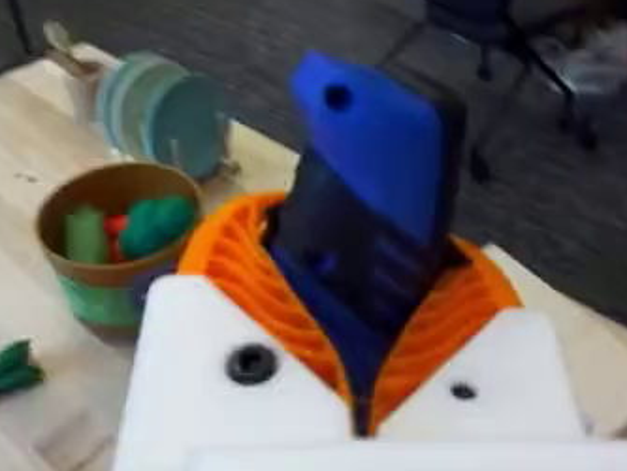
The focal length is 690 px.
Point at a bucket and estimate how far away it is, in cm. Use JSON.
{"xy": [104, 287], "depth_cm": 53.6}
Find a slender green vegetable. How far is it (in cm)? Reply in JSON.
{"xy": [12, 372], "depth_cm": 54.4}
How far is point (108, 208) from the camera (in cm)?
63.8
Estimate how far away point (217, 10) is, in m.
3.400
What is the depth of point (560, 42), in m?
2.930
